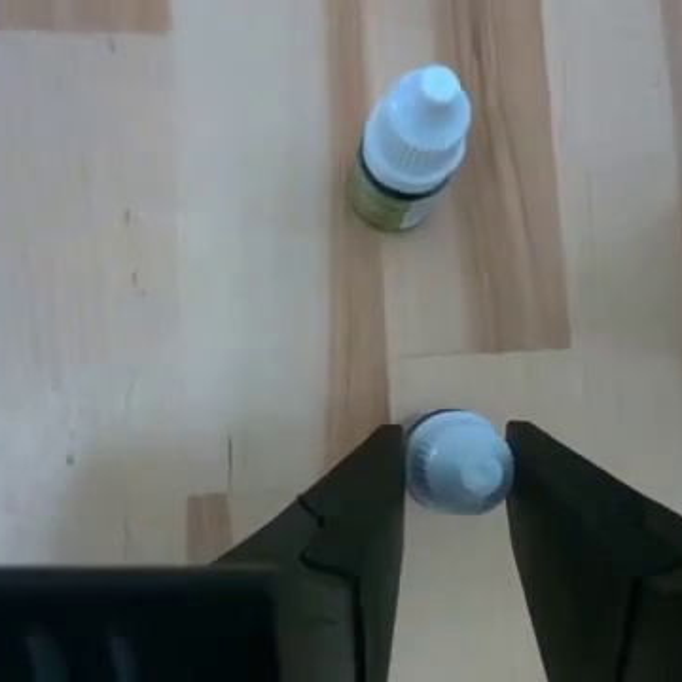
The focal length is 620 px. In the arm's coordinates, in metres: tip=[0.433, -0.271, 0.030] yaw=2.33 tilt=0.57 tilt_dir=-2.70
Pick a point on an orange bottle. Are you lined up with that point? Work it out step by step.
Orange bottle: at (455, 461)
Going straight down, the gripper lands at: (460, 453)
Gap right in the image ≈ -0.006 m
Gap up in the image ≈ -0.002 m
Image right, in the arm's axes = (cos(yaw), sin(yaw)) = (cos(2.33), sin(2.33)) = (-0.688, 0.725)
Image up, in the arm's axes = (-sin(yaw), cos(yaw)) = (-0.725, -0.688)
Move = gap right × image right + gap up × image up = -0.006 × (-0.688, 0.725) + (-0.002) × (-0.725, -0.688) = (0.006, -0.003) m
Target = tip + move = (0.433, -0.271) + (0.006, -0.003) = (0.439, -0.274) m
Distance to move = √(0.006² + (-0.003)²) = 0.007 m
Lined up (within 0.02 m)? 0.007 < 0.02, so yes
